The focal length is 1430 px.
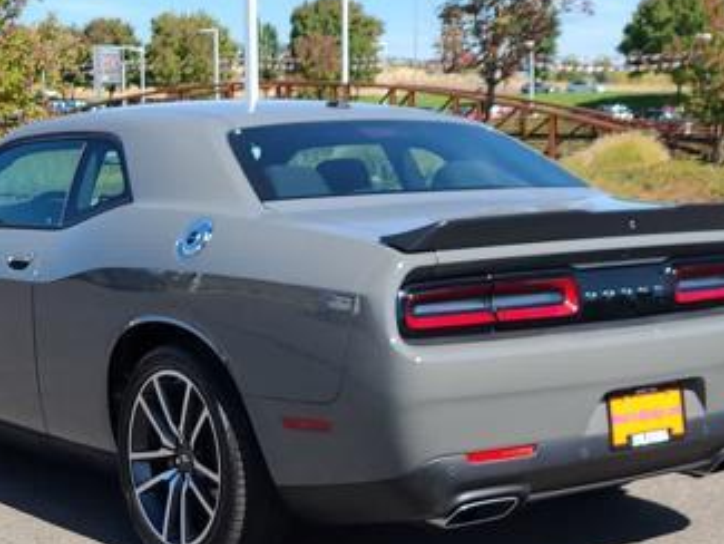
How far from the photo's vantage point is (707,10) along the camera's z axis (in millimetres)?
30916

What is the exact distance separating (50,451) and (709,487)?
2.68m

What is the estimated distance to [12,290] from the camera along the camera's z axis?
5.35 metres

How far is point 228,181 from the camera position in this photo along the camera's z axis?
4.72m

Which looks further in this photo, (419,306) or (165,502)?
(165,502)

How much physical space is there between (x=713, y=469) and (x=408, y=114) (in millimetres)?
1834

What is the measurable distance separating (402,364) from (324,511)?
2.07 ft

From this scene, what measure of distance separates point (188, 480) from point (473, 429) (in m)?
1.12

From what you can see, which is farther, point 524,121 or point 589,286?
point 524,121

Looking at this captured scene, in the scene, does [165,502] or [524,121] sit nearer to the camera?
[165,502]

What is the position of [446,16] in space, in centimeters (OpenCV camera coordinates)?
(186, -561, 3199)

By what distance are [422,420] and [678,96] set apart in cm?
2954

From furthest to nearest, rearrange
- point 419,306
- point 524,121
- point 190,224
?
point 524,121, point 190,224, point 419,306

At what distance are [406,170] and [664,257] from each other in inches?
41.8

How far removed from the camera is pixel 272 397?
421cm

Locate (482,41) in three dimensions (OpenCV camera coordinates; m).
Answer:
(2.63, -5.04, 31.78)

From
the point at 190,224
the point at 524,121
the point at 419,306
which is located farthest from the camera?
the point at 524,121

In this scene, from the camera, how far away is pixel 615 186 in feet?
83.4

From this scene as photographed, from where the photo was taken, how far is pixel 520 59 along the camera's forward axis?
3213 centimetres

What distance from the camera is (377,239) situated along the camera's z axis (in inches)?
158

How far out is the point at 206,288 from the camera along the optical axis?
4457mm

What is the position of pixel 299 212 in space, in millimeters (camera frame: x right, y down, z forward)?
(-196, -184, 4499)

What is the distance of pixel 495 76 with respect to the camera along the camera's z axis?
3277cm
